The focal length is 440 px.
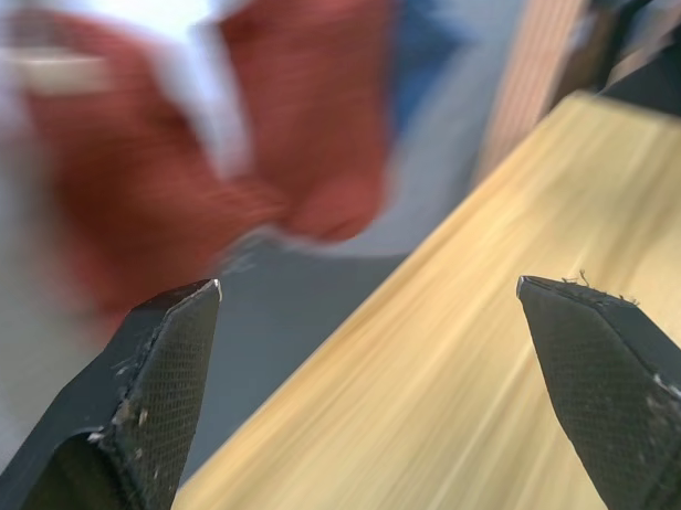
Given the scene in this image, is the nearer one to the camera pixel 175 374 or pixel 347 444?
pixel 175 374

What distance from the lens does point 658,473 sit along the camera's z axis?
0.204 ft

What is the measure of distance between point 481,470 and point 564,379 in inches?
5.67

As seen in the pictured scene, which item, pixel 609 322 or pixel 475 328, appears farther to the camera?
pixel 475 328

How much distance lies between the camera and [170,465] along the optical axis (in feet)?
0.230

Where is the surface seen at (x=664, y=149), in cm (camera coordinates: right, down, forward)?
(30.1, -9.8, 40.1)

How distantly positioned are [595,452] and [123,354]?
0.266 ft

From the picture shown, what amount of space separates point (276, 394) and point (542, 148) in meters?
0.330

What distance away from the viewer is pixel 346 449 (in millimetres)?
210

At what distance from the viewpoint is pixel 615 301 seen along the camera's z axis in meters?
0.080

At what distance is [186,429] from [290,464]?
0.142 metres

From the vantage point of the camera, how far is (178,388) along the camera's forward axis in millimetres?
75

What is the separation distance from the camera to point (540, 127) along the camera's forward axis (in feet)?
1.422

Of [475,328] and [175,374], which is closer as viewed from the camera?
[175,374]

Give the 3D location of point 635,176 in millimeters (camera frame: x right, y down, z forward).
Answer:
(254, -68, 373)

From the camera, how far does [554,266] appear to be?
0.995 ft

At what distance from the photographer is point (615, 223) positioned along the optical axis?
334 millimetres

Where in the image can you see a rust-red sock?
[316, 112]
